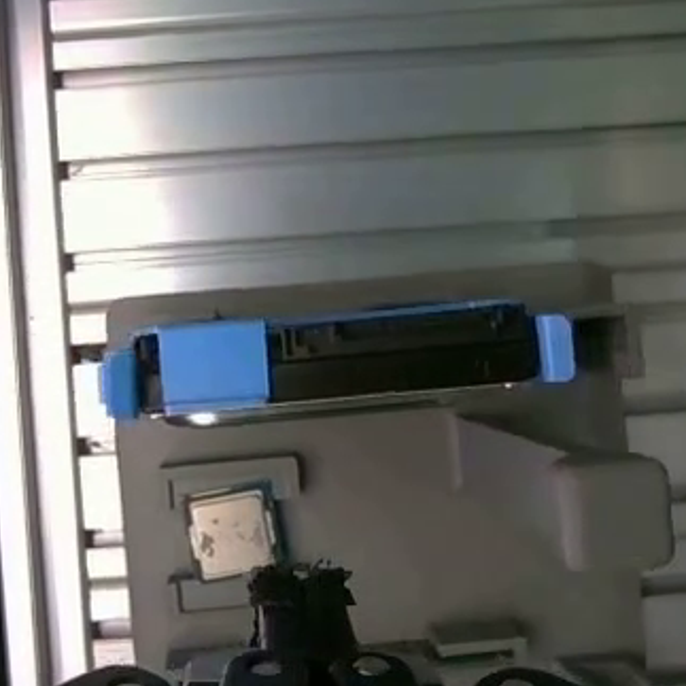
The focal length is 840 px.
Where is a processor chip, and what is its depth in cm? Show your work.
Pixel: (230, 521)
Endpoints: (189, 540), (275, 526)
Apparent size = sqrt((275 - 189)**2 + (540 - 526)**2) = 87 px
Physical size ~ 3.5 cm
Depth = focal length * physical size / apparent size = 840 * 3.5 / 87 = 33.8 cm
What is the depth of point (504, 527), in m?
0.357
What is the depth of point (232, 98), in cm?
36.5
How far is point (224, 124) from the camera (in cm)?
36.5
